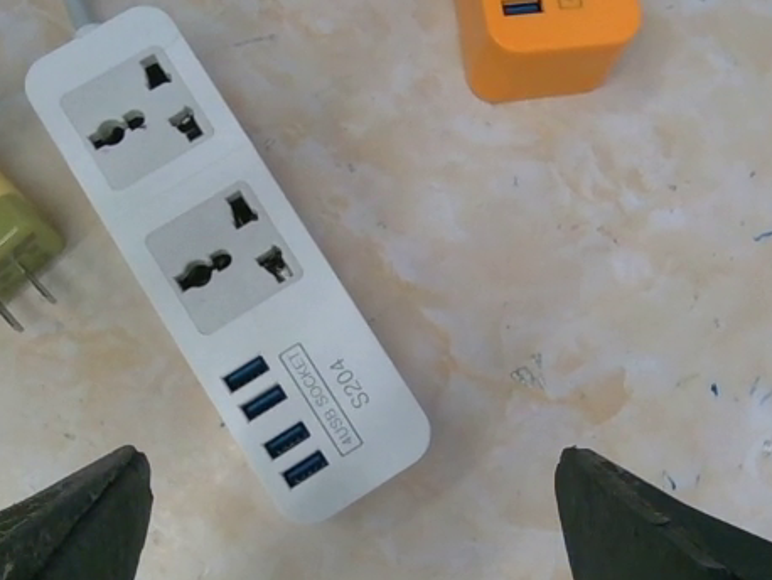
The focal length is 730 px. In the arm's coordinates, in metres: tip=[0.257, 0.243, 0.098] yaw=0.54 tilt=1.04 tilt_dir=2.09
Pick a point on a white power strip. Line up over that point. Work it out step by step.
White power strip: pixel (230, 257)
Going straight down, the gripper lands at: (353, 470)
Error right in the picture: about -0.036 m
Error up in the picture: about 0.060 m
Picture right, in the arm's axes = (cos(yaw), sin(yaw)) = (cos(0.54), sin(0.54)) = (0.858, 0.514)
Picture up, in the arm's axes = (-sin(yaw), cos(yaw)) = (-0.514, 0.858)
Move = error right * picture right + error up * picture up = -0.036 * (0.858, 0.514) + 0.060 * (-0.514, 0.858) = (-0.062, 0.033) m
New position = tip + move = (0.257, 0.243) + (-0.062, 0.033) = (0.195, 0.276) m
Length of the move = sqrt((-0.062)^2 + 0.033^2) = 0.070 m
Lined up to begin with (within 0.02 m)? 0.070 >= 0.02, so no
